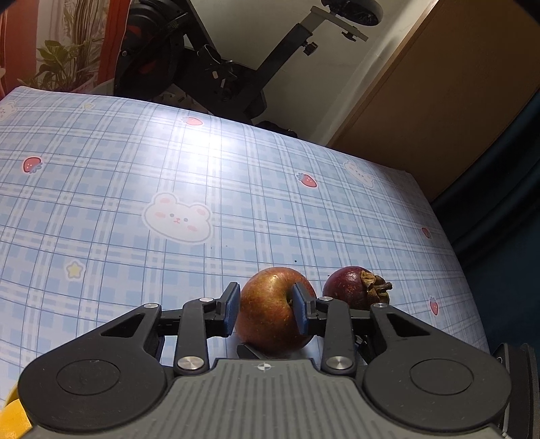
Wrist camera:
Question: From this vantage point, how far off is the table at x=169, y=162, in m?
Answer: It's roughly 0.243 m from the lens.

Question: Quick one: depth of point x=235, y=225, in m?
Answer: Estimated at 0.233 m.

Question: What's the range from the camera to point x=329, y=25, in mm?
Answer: The depth is 706 mm.

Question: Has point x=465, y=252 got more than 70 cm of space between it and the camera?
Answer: Nope

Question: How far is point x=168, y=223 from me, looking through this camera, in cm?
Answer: Roughly 20.6 cm.

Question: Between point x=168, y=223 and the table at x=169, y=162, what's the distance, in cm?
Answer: Around 7.6 cm.

